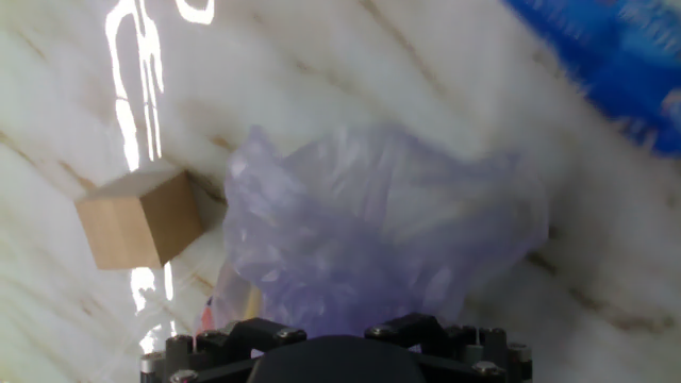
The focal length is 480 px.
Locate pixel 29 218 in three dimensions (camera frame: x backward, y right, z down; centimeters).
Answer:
(-39.4, -25.7, 2.6)

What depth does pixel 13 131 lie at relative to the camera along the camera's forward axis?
371 millimetres

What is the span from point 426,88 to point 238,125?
0.419 ft

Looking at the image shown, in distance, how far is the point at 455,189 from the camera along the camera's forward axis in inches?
10.06

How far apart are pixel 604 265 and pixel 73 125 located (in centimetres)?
37.9

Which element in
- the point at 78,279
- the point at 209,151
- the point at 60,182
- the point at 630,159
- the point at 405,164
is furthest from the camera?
the point at 78,279

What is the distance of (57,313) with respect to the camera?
1.376 ft

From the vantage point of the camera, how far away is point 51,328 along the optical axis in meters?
0.427

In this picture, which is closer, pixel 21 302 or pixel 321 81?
pixel 321 81

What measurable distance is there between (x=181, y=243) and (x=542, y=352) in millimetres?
257

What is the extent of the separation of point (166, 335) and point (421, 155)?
0.271m

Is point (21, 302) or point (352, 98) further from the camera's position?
point (21, 302)

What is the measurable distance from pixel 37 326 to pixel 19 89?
0.693ft

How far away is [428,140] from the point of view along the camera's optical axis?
0.288 meters

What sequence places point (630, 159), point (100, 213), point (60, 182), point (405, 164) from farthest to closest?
point (60, 182) → point (100, 213) → point (630, 159) → point (405, 164)

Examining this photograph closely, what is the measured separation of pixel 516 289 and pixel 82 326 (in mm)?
358

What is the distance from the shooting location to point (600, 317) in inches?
12.28

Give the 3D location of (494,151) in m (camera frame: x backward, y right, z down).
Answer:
(-0.291, 0.091, -0.021)

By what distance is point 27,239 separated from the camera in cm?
40.2

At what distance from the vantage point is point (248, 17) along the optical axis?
0.303 metres

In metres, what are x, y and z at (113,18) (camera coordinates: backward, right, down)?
(-0.324, -0.155, -0.113)

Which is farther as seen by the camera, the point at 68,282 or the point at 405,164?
the point at 68,282

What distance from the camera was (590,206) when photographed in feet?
0.961
